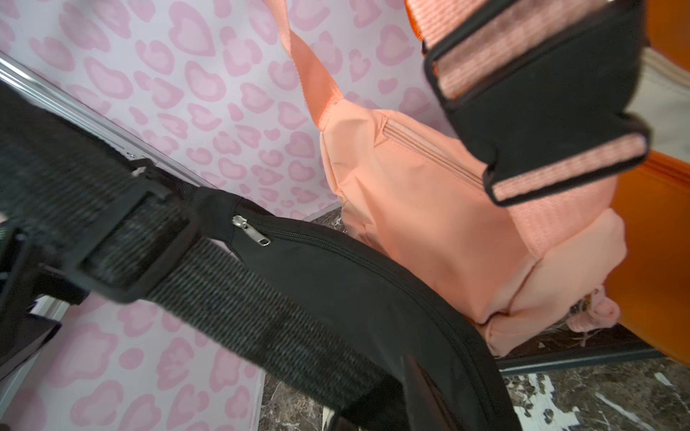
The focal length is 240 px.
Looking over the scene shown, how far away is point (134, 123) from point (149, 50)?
16.3cm

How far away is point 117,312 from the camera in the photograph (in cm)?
48.4

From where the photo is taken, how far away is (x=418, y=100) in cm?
47.3

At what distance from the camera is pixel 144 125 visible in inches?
21.49

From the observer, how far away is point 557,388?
26.6 centimetres

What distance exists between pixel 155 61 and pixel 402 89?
1.593 feet

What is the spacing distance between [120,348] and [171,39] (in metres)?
0.56

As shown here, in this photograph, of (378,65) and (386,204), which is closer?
(386,204)

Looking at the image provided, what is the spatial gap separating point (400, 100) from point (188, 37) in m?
0.42

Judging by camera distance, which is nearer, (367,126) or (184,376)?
(367,126)

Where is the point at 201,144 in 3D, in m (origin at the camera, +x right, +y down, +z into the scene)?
(-0.356, -0.161, 0.605)

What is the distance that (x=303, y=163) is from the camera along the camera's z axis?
67.7cm

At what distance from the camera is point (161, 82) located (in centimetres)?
49.5

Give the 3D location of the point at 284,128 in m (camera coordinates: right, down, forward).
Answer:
(-0.150, -0.200, 0.607)

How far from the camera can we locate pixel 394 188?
0.26 meters

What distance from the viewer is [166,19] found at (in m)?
0.44

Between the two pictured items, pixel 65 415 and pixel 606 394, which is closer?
pixel 606 394

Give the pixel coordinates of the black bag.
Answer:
[354, 299]
